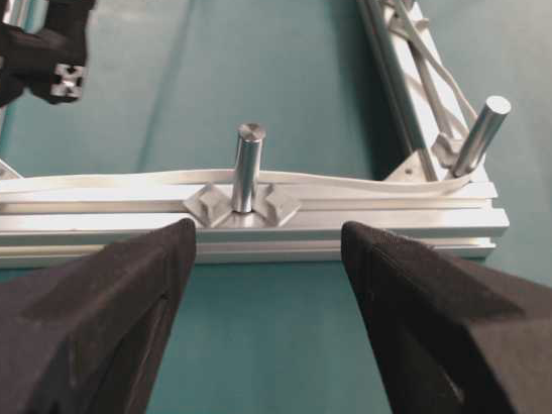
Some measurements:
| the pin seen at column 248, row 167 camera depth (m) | 0.29 |
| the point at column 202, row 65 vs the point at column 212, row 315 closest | point at column 212, row 315 |
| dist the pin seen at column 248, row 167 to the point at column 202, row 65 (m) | 0.15 |
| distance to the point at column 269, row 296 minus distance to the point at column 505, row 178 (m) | -0.07 |
